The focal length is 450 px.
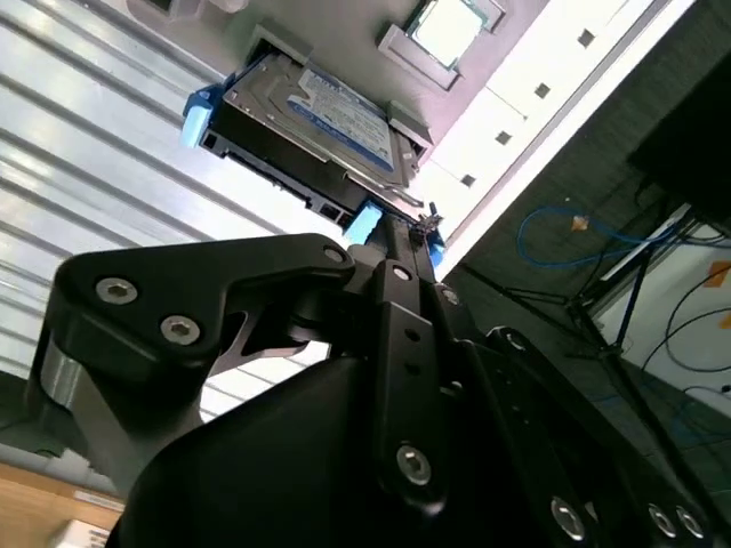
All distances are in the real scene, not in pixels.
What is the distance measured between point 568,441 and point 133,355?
0.286 ft

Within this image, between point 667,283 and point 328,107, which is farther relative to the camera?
point 667,283

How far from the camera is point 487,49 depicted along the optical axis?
0.941 ft

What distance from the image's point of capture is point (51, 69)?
0.302 meters

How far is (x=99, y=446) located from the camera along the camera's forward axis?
0.072 meters

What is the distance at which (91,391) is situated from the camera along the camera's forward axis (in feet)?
0.233

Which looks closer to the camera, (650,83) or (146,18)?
(146,18)

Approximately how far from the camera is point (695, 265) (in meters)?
1.204

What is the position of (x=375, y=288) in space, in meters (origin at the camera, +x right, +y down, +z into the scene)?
(0.003, 0.004, 0.112)

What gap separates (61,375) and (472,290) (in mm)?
1389

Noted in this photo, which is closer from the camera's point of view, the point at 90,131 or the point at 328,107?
the point at 328,107

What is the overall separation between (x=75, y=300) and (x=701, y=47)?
1357 mm

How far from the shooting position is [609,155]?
116.3 cm

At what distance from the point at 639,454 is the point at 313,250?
8.4 centimetres

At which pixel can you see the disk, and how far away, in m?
(326, 113), 0.220 m

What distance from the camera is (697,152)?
992mm

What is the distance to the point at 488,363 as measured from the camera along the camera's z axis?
0.308 ft

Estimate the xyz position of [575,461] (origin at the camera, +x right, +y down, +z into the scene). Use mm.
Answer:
(44, 40, 94)
